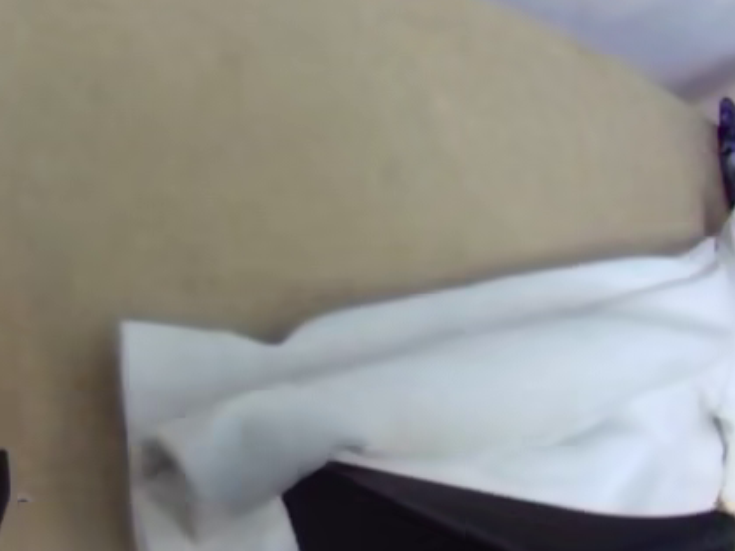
range to the spot at (307, 287): 17.8cm
depth at the spot at (539, 536): 6.3cm
farther object (the spot at (553, 146) | the spot at (63, 481)): the spot at (553, 146)
line length the spot at (189, 125) to the spot at (128, 320): 6.1cm
the spot at (189, 125) or the spot at (357, 240) in front: the spot at (189, 125)
depth at the spot at (128, 320): 14.0cm
